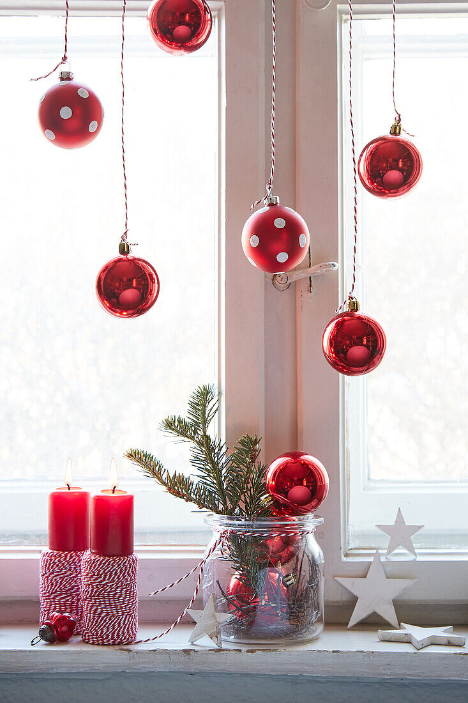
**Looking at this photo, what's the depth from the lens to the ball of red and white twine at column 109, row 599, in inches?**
36.7 in

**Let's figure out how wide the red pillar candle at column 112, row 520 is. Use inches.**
1.5 in

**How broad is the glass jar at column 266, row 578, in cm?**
11.7 cm

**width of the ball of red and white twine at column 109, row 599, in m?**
0.051 m

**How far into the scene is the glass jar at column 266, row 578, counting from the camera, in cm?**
92.1 cm

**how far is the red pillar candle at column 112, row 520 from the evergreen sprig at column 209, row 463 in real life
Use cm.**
10.5 cm

